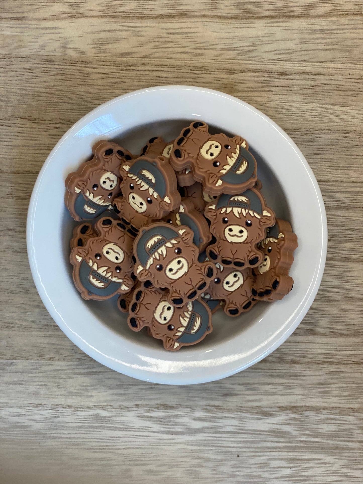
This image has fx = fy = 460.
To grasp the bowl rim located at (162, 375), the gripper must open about 106 mm.
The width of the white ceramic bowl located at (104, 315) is 108 mm.
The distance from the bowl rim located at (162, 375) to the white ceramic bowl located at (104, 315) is 32 mm.
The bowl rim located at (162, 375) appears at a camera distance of 163 mm.
